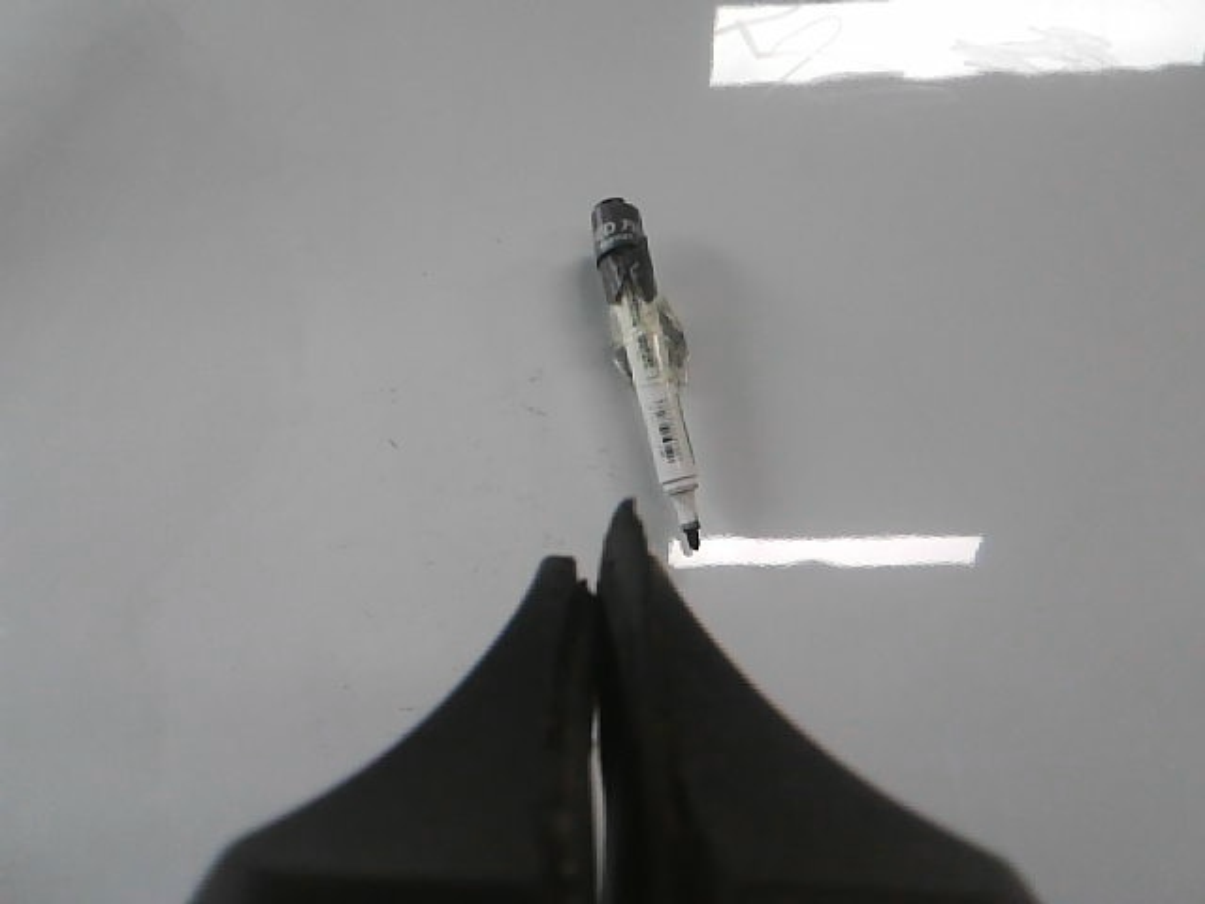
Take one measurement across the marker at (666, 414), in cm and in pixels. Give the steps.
Actual size ≈ 13.7 cm
Opposite edges: (612, 197), (700, 548)
Size in the image = √((700 − 612)² + (548 − 197)²) = 362 px
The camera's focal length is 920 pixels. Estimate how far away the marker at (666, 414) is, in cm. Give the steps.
Distance from the camera = focal length × actual size ÷ size in the image = 920 × 13.7 ÷ 362 = 34.8 cm
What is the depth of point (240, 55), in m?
0.398
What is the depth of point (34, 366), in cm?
36.8
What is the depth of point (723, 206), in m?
0.384
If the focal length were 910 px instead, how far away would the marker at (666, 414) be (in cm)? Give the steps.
Distance from the camera = focal length × actual size ÷ size in the image = 910 × 13.7 ÷ 362 = 34.4 cm
